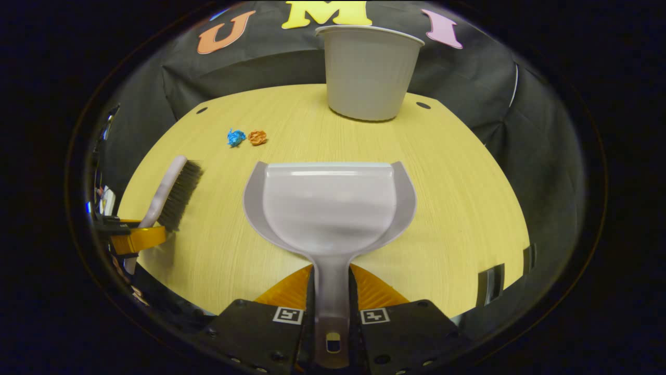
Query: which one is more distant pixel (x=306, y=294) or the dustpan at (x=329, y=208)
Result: The dustpan at (x=329, y=208)
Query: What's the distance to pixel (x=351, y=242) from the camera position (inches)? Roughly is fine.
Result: 6 inches
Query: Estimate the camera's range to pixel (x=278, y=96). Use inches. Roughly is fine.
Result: 16 inches
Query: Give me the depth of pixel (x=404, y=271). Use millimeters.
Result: 137 millimeters
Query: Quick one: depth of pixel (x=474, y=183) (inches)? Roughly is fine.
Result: 8 inches
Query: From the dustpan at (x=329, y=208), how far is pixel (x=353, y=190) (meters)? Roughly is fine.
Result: 0.04 meters
